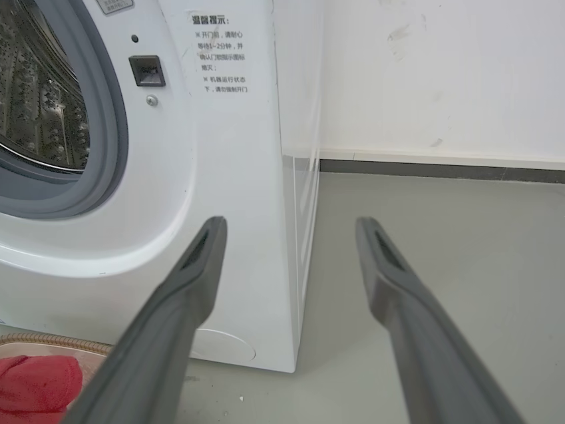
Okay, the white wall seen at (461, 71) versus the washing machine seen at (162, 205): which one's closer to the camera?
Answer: Going with the washing machine.
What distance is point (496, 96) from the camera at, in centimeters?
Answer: Maybe 73.1 cm.
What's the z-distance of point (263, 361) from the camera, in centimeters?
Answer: Somewhere near 49.5 cm.
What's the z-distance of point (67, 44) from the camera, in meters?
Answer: Close to 0.231 m.
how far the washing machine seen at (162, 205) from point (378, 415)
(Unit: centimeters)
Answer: My estimate is 43.2 cm.
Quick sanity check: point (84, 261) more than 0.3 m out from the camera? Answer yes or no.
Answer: yes
